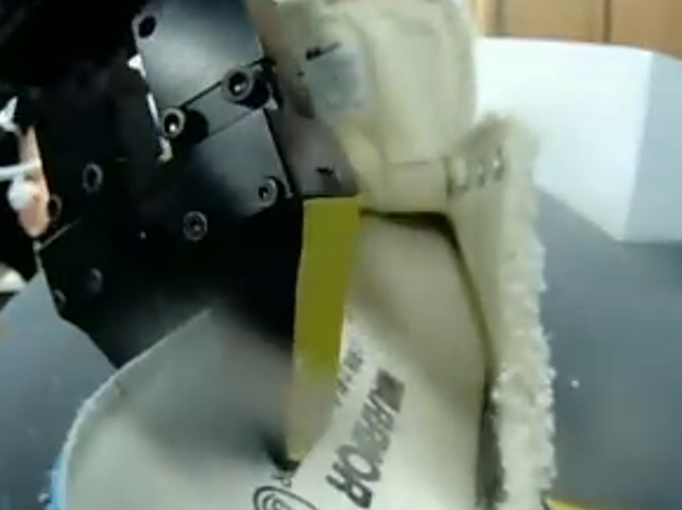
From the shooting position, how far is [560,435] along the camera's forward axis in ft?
0.493

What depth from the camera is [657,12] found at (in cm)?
122.4

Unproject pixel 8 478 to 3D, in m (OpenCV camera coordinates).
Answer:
(-0.114, 0.069, 0.128)

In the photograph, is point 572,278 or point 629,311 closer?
point 629,311

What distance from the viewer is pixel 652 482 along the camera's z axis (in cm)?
12.6

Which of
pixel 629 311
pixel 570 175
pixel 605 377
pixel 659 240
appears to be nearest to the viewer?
pixel 605 377

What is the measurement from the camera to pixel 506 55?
1.642ft

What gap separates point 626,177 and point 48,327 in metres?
0.381

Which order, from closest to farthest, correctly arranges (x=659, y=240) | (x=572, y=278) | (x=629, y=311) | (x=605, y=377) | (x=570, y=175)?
(x=605, y=377)
(x=629, y=311)
(x=572, y=278)
(x=659, y=240)
(x=570, y=175)

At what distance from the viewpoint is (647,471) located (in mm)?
131

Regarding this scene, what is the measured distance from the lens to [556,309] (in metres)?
0.234

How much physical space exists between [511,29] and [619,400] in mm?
1368

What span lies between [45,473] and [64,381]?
52 millimetres

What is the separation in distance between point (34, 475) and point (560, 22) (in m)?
1.551

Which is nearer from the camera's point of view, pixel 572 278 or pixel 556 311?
pixel 556 311

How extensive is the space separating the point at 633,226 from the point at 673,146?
2.77 inches

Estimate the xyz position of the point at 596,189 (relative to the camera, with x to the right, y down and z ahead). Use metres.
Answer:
(0.201, -0.059, 0.361)

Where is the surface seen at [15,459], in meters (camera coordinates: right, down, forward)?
(-0.116, 0.065, 0.136)

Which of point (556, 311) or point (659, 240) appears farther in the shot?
point (659, 240)

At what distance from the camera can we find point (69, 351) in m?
0.199

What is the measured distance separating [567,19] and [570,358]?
1.418m

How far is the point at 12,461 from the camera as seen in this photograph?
0.443 ft

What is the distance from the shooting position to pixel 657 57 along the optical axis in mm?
275
